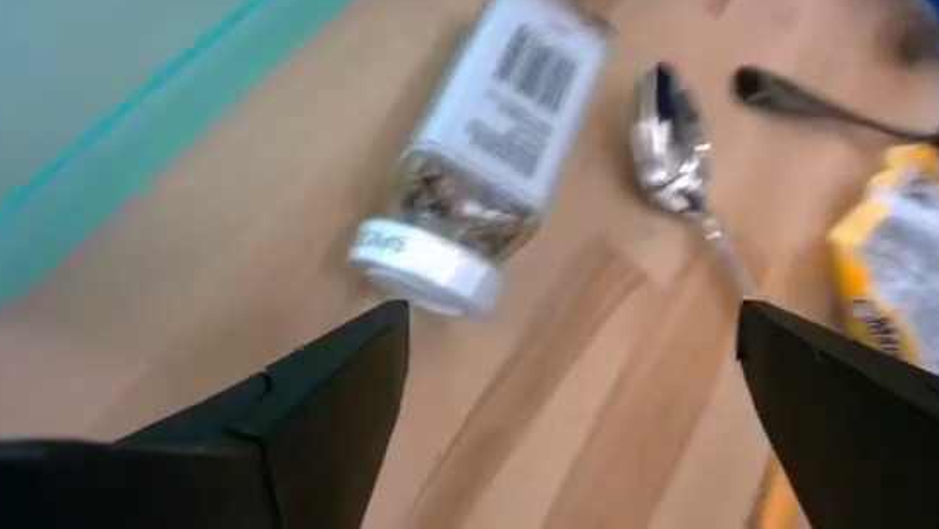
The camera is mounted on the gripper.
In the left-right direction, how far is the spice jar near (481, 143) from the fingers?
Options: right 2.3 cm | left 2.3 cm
left 2.3 cm
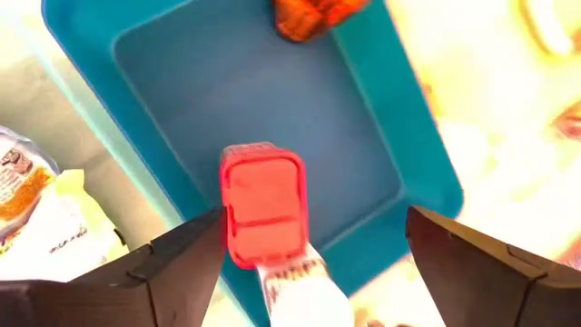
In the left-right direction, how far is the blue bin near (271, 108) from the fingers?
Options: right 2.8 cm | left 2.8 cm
left 2.8 cm
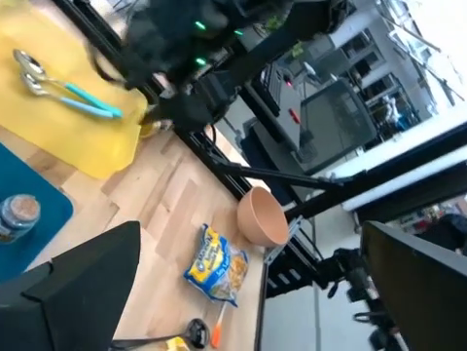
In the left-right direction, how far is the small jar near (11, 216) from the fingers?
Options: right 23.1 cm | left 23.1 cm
left 23.1 cm
